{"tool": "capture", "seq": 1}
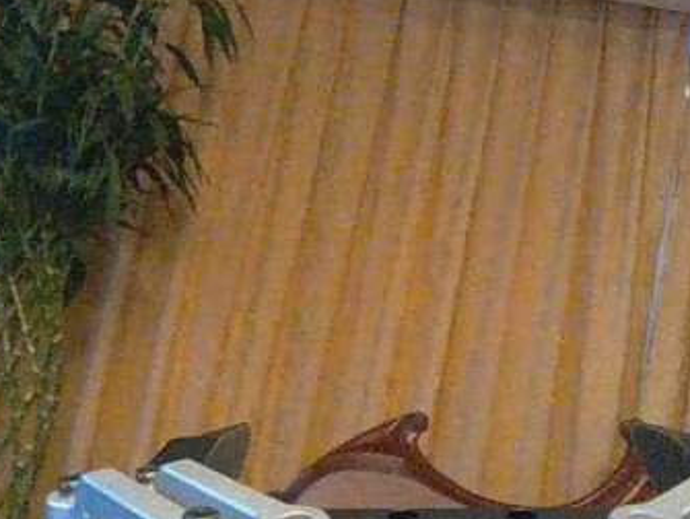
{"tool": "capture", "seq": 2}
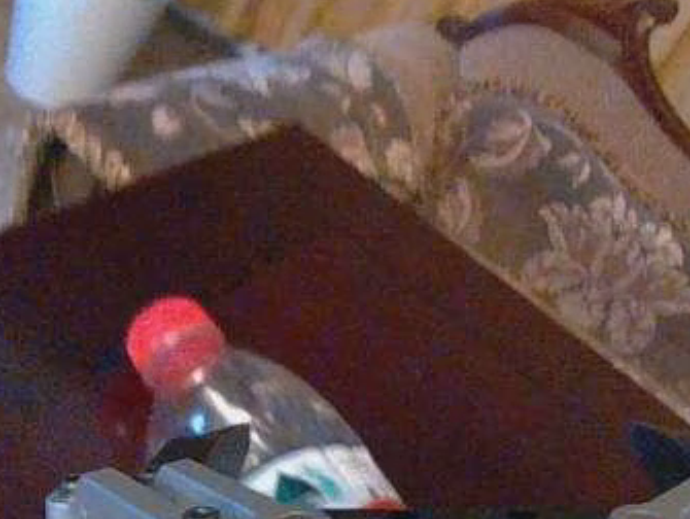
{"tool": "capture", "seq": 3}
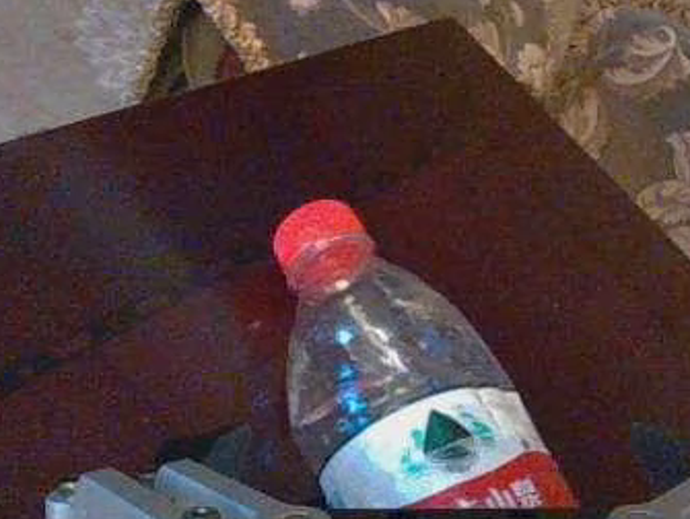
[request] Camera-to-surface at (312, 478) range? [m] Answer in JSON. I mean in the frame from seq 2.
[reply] {"value_m": 0.24}
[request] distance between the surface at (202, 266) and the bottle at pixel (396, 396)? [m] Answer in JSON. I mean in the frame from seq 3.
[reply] {"value_m": 0.10}
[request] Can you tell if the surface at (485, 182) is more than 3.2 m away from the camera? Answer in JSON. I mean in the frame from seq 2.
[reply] {"value": false}
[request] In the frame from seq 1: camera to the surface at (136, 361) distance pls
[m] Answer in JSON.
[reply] {"value_m": 2.66}
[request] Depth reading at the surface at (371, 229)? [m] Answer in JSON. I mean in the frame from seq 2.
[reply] {"value_m": 0.47}
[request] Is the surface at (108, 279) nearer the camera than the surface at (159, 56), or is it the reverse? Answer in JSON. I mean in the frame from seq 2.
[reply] {"value": "surface at (108, 279)"}
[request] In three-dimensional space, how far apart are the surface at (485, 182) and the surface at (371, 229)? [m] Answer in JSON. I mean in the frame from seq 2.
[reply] {"value_m": 0.93}
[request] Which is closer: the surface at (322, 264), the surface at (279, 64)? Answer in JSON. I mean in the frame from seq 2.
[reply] {"value": "surface at (322, 264)"}
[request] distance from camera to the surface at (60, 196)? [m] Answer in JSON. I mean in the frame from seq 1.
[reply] {"value_m": 2.03}
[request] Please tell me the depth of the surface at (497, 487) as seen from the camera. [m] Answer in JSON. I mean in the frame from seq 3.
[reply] {"value_m": 0.21}
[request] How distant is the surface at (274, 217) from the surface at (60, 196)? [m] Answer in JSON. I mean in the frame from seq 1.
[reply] {"value_m": 0.81}
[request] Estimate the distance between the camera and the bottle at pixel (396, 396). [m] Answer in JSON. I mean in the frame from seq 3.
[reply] {"value_m": 0.23}
